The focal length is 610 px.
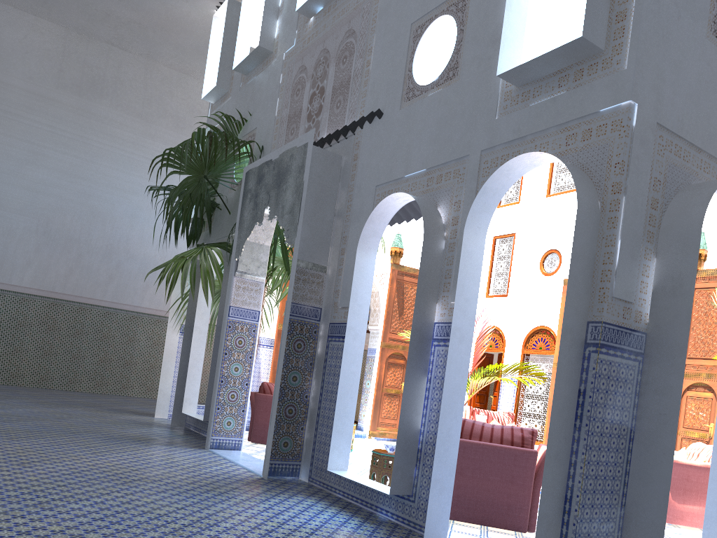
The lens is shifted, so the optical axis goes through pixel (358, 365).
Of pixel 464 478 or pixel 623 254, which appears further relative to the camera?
pixel 464 478

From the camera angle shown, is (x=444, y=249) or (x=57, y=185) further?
(x=57, y=185)

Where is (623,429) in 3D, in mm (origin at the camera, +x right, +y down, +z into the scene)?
(1099, 265, 2543)

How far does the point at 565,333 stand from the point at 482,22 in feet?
6.22

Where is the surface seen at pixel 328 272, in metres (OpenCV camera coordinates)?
(-0.21, -0.66, 4.36)

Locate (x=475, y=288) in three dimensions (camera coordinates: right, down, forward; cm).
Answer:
(57, -38, 302)

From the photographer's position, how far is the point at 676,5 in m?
2.57

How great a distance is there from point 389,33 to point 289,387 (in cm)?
244

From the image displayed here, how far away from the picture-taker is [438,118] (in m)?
3.47

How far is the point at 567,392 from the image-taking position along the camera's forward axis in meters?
2.45

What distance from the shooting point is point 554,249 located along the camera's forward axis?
28.1 feet

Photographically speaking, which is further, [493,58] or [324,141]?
[324,141]

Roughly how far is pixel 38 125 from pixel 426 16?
23.4ft

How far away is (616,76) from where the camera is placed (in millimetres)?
2509

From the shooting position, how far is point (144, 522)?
106 inches

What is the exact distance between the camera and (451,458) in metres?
3.00

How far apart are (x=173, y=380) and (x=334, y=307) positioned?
11.9ft

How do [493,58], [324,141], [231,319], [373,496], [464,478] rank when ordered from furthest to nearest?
[231,319] > [324,141] > [464,478] > [373,496] > [493,58]

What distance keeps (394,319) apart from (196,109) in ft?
15.8

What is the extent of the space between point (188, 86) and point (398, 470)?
8.79m

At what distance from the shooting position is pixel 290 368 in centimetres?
424

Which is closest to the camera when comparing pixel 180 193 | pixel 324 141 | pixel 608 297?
pixel 608 297

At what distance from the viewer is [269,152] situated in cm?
550
